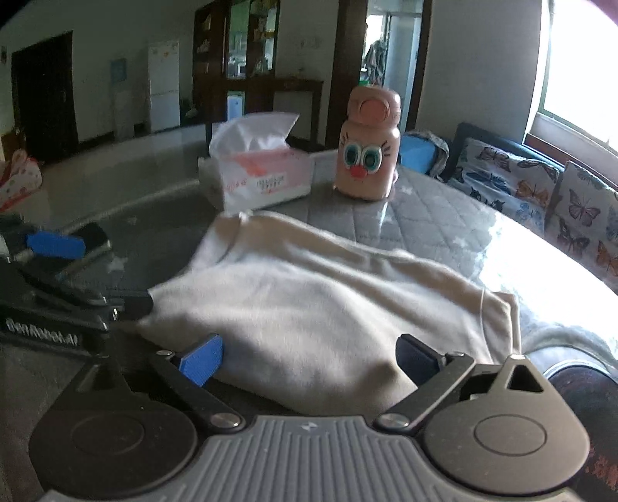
range to the spot at pixel (346, 281) (mm): 213
the spot at pixel (318, 219)/the spot at pixel (310, 193) closer to camera: spot at pixel (318, 219)
distance from the spot at pixel (420, 143) to the spot at pixel (318, 219) (mm): 1293
nearer the camera, the spot at pixel (96, 194) or the spot at pixel (304, 98): spot at pixel (96, 194)
lens-to-spot at pixel (459, 269) distance (mm): 273
measured distance the spot at pixel (304, 98) to the spot at pixel (346, 281) (mm): 2724
range the spot at pixel (459, 269) to the spot at pixel (310, 193) (mm): 214
